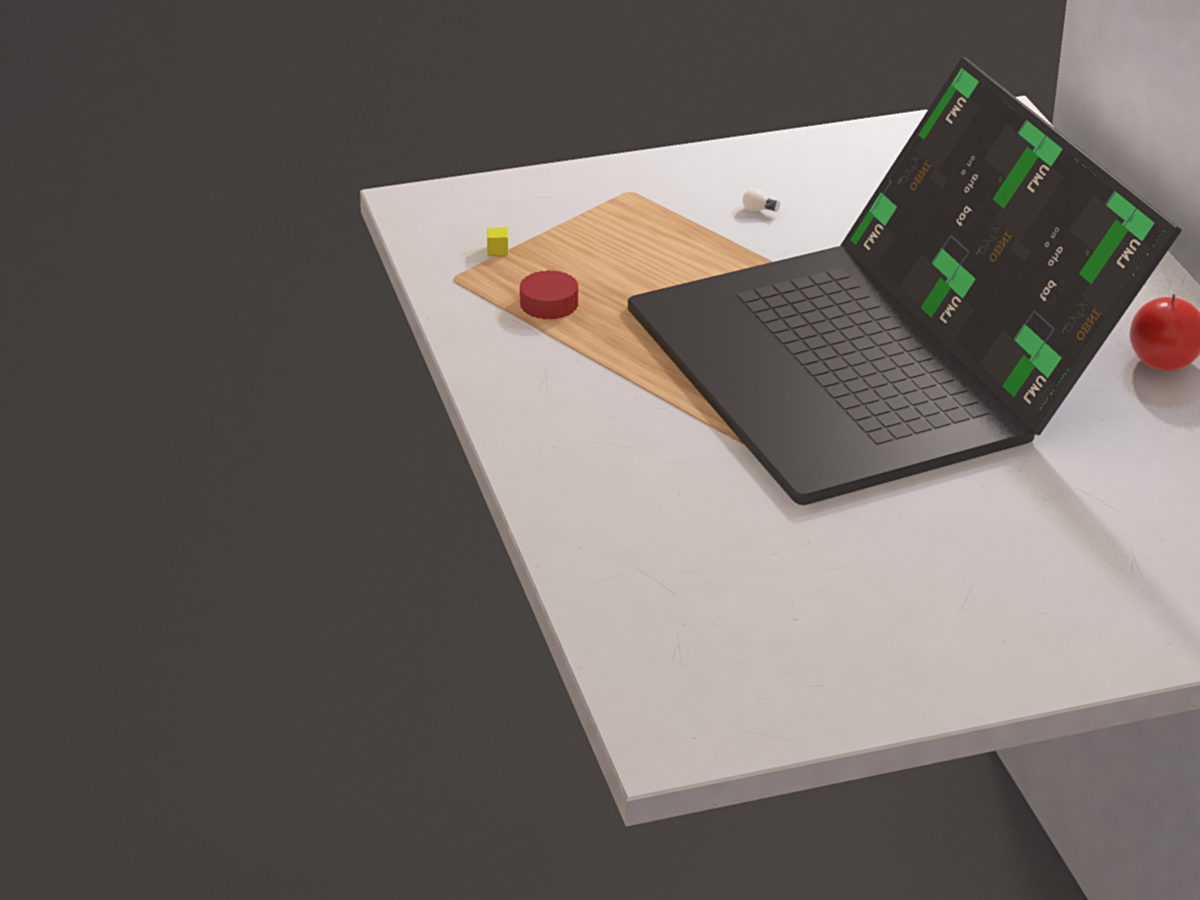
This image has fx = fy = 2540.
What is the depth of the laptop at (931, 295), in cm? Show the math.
Physical size ≈ 39.3 cm
Edges: (738, 436), (1106, 169)
Size in pixels = sqrt((1106 - 738)^2 + (436 - 169)^2) = 455 px
Depth = focal length * physical size / size in pixels = 2540 * 39.3 / 455 = 219.4 cm
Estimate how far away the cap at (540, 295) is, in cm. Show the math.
Physical size ≈ 5.3 cm
Edges: (520, 295), (578, 295)
Size in pixels = 578 - 520 = 58 px
Depth = focal length * physical size / size in pixels = 2540 * 5.3 / 58 = 232.1 cm
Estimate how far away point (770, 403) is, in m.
2.202
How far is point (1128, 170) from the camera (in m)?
2.586
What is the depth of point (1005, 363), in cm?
221.3
